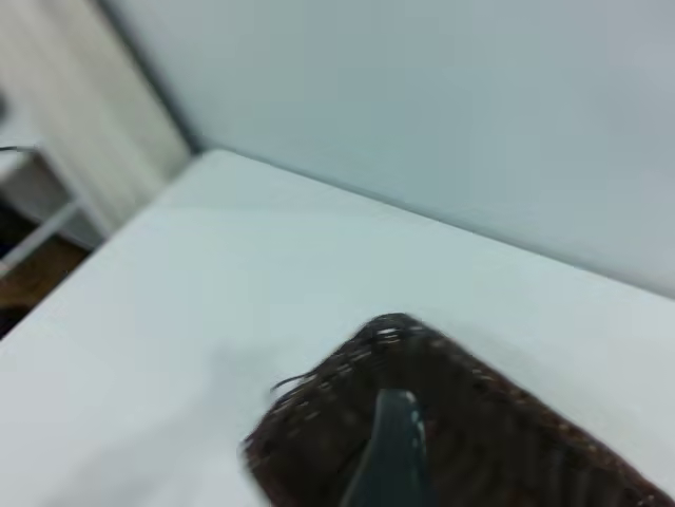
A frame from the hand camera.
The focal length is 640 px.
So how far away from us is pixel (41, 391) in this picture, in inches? Approximately 33.4 in.
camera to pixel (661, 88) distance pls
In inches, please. Approximately 20.2 in.
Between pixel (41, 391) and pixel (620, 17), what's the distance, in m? Approximately 0.784 m.
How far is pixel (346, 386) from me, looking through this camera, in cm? Approximately 61.9 cm.
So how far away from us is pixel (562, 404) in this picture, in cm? Approximately 63.5 cm.
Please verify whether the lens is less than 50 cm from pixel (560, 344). No.
